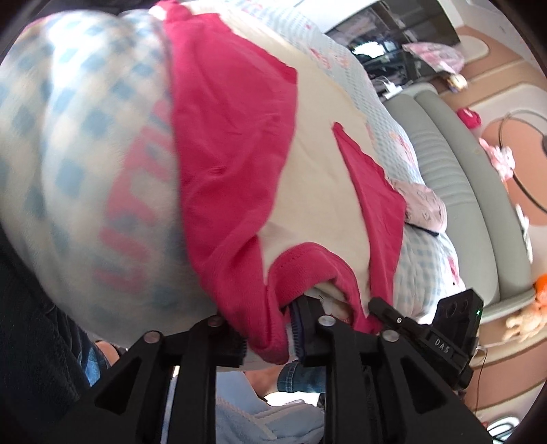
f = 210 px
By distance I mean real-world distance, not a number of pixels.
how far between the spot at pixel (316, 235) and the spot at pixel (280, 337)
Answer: 4.0 inches
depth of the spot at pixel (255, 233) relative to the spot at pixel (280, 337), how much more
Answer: 0.9 inches
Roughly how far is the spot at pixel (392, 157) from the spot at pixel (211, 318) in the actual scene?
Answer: 29.0 inches
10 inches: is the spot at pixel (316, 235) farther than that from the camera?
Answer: no
